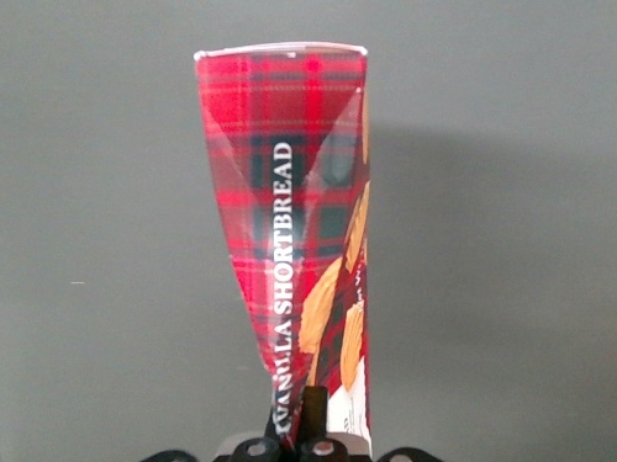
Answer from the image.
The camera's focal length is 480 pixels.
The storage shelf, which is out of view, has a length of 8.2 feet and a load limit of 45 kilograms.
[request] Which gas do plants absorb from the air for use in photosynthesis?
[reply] Plants absorb carbon dioxide for use in photosynthesis.
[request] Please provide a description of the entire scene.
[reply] A red tartan package labelled as vanilla shortbread stands upright against a plain grey background, with its lower end between dark gripper parts. The package narrows toward the bottom and shows pictures of golden-brown biscuits on its right side. A soft shadow falls on the grey surface to the right.
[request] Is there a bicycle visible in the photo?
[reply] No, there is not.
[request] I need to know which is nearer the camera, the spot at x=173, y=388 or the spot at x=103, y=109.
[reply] The spot at x=103, y=109
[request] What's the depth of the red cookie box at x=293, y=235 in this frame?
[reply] 11.3 centimetres
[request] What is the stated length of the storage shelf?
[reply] 8.2 feet
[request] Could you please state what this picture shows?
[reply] The picture shows a red plaid shortbread package held at its lower end by a dark gripper in front of a grey surface.
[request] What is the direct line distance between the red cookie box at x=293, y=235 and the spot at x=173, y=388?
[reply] 64.1 centimetres
